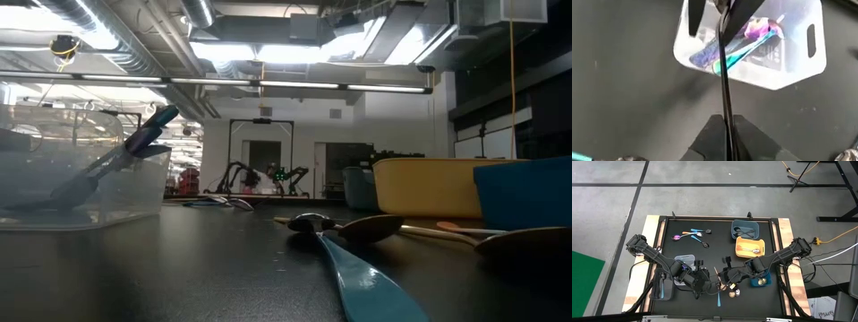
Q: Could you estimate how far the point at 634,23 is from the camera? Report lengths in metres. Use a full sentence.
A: The point at 634,23 lies at roughly 0.363 m from the camera.
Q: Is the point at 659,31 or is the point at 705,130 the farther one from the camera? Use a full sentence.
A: As for the point at 659,31 and the point at 705,130, the farther away is the point at 659,31.
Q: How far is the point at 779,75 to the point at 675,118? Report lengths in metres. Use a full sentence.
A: The straight-line distance between the point at 779,75 and the point at 675,118 is 0.150 m.
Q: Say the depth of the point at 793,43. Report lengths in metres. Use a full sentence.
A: From the lens, the point at 793,43 is about 0.423 m away.
